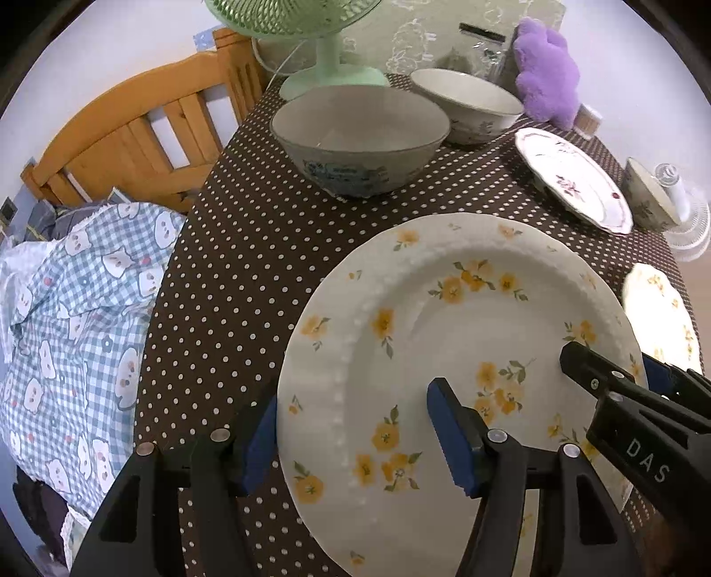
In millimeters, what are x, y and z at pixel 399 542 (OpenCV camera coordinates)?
(16, 90, 76)

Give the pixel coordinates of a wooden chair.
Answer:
(133, 138)

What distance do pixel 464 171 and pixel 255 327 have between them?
0.233 metres

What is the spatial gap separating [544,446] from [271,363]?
6.55 inches

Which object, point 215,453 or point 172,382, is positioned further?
point 172,382

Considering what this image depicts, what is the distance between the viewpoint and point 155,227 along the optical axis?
0.508m

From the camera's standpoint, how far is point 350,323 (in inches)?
4.49

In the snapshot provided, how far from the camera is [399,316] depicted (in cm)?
12.8

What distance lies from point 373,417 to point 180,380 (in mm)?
132

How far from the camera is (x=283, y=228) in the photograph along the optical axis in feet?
0.649

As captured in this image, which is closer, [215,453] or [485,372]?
[215,453]

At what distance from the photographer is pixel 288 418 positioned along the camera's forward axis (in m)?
0.094

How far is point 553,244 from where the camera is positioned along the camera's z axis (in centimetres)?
13.3

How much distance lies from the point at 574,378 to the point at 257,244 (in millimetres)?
224

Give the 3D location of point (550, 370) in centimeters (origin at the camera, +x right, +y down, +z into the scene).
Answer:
(10.8, 3.5, 12.4)

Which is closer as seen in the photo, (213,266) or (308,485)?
(308,485)

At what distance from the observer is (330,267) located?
184 millimetres

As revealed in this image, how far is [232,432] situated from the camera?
0.074 m

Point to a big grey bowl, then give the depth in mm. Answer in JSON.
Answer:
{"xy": [360, 138], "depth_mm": 198}
